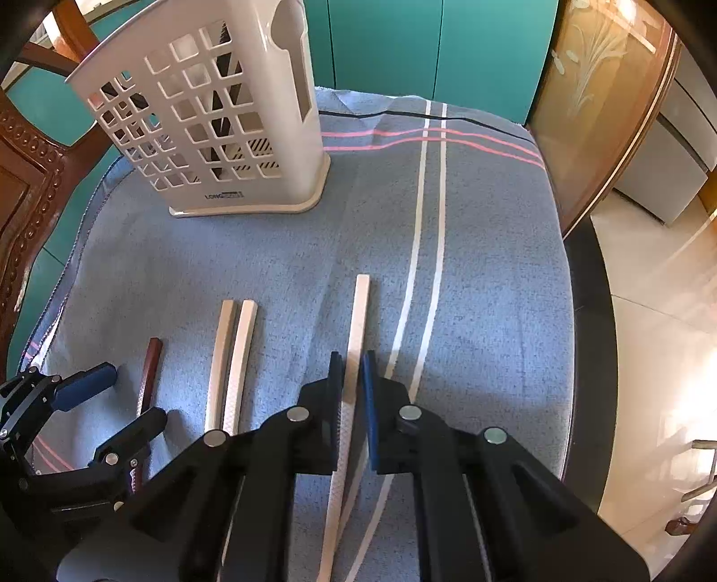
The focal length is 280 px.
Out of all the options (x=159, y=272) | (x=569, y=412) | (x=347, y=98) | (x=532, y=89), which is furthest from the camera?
(x=532, y=89)

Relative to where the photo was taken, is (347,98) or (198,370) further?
(347,98)

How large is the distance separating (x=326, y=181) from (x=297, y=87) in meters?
0.07

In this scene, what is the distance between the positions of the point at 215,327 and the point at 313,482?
0.10m

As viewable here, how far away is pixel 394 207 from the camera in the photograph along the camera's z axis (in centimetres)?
15.9

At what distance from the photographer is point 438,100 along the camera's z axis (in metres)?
0.92

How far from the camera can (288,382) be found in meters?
0.13

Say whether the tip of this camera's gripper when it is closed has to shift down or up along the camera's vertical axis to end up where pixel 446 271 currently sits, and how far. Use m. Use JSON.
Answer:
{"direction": "up", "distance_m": 0.047}

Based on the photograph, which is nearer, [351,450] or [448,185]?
[351,450]

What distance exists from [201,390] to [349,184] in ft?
0.51

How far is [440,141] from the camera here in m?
0.17

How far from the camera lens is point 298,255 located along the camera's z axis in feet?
0.52

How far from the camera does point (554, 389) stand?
10.3cm

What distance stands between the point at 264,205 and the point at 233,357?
0.336 feet

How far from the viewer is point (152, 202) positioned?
19.2 centimetres

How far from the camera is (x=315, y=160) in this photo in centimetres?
16.6

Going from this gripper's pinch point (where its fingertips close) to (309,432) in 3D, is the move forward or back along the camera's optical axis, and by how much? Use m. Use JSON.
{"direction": "back", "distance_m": 0.055}

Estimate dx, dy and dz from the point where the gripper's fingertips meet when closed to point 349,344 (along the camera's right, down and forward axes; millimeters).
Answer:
(-3, -12, 0)

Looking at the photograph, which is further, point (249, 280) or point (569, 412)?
point (249, 280)

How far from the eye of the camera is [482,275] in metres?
0.13

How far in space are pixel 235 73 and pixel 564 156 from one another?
0.98 m

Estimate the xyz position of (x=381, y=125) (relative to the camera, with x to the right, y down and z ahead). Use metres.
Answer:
(0.022, -0.131, 0.189)

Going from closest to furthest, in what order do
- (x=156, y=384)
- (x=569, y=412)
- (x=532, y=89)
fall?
1. (x=569, y=412)
2. (x=156, y=384)
3. (x=532, y=89)

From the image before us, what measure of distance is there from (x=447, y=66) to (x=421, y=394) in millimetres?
1160

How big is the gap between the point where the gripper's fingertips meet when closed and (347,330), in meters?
0.02

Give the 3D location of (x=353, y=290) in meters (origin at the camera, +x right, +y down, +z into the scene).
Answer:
(0.000, -0.001, 0.143)

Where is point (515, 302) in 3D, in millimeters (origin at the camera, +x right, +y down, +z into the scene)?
(83, 6, 124)
